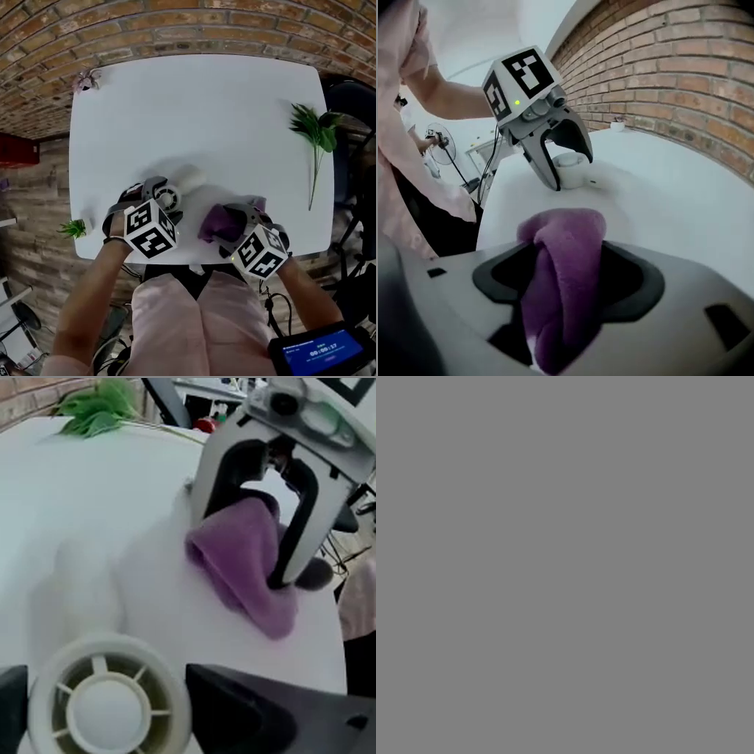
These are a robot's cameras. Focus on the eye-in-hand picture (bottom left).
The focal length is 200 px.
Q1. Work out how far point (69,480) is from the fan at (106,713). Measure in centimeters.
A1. ~24.7 cm

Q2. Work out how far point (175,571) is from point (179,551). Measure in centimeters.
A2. ~2.3 cm

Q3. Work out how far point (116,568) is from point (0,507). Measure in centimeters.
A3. ~16.2 cm

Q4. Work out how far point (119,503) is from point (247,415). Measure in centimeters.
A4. ~14.4 cm

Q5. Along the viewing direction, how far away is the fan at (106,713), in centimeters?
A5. ~7.1 cm

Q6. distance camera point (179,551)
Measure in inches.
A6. ~7.3 in

